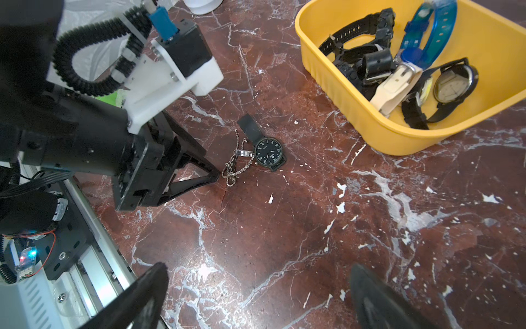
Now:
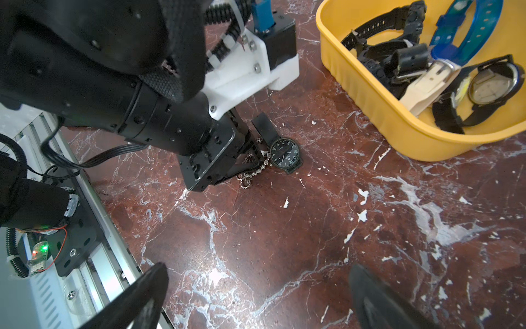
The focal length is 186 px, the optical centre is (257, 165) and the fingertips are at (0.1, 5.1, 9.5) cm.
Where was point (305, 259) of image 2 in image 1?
[288, 250]
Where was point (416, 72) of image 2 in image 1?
[382, 74]
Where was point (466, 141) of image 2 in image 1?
[428, 136]
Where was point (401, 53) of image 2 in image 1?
[368, 57]
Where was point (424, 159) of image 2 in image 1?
[395, 153]
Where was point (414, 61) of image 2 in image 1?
[380, 65]
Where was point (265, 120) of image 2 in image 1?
[249, 121]
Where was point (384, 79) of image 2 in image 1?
[357, 80]
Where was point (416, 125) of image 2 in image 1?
[384, 123]
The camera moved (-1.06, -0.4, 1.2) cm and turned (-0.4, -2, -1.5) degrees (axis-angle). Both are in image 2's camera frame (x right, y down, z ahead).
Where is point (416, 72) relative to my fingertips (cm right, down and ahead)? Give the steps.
Match in image 1: (382, 74)
Lens distortion: small
Without the rotation = (382, 74) rotated by (0.4, 2, 1.5) degrees = (395, 74)
Disparity in x = 395 - 416 = -21 px
Pixels from centre = 395 - 257 = 138 px
Depth = (focal length * move right - pixels from centre * move ahead) / disparity = (186 * (-1.06) - 138 * 1.2) / (-21) = (-197.16 - 165.6) / (-21) = -362.76 / (-21) = 17.3 cm
Right of the camera ≈ 14.9 cm
Down from the camera ≈ -8.1 cm
Offset = (right, down, depth) - fingertips = (14.9, -8.1, 17.3) - (0.1, 5.1, 9.5) = (14.8, -13.2, 7.8) cm
If I closed now, would that point be between the fingertips? no
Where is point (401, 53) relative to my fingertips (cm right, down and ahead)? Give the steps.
Match in image 1: (368, 57)
Lens distortion: small
Without the rotation = (368, 57) rotated by (0.4, 2, 1.5) degrees = (380, 56)
Disparity in x = 380 - 401 = -21 px
Pixels from centre = 380 - 257 = 123 px
Depth = (focal length * move right - pixels from centre * move ahead) / disparity = (186 * (-1.06) - 123 * 1.2) / (-21) = (-197.16 - 147.6) / (-21) = -344.76 / (-21) = 16.4 cm
Right of the camera ≈ 12.9 cm
Down from the camera ≈ -9.3 cm
Offset = (right, down, depth) - fingertips = (12.9, -9.3, 16.4) - (0.1, 5.1, 9.5) = (12.8, -14.4, 6.9) cm
If I closed now, would that point be between the fingertips? no
